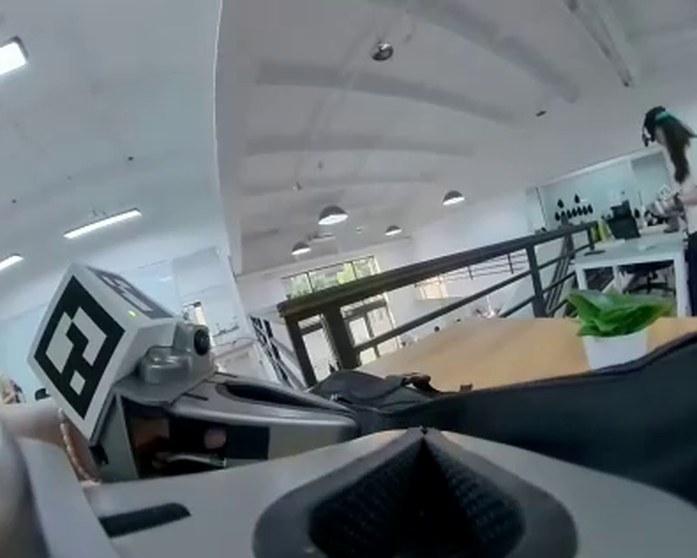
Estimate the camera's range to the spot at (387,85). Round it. The depth is 3.6 m.
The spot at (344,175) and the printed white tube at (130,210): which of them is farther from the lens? There isn't a printed white tube in this view.
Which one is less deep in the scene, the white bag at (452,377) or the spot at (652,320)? I don't see any white bag in this image.
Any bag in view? Yes
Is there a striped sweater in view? No
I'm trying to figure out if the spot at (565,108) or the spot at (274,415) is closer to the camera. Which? The spot at (274,415) is nearer the lens.
